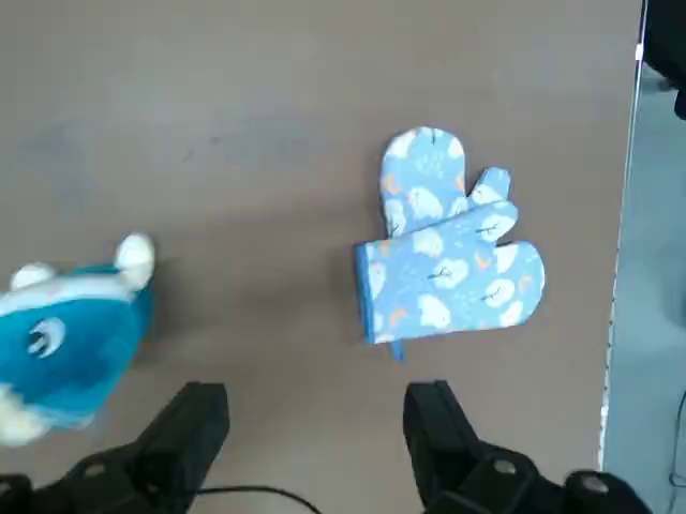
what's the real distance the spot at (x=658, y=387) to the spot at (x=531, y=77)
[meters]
Around 1.889 m.
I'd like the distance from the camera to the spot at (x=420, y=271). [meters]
0.505 m.
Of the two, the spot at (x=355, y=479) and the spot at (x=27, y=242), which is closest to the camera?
Closer: the spot at (x=27, y=242)
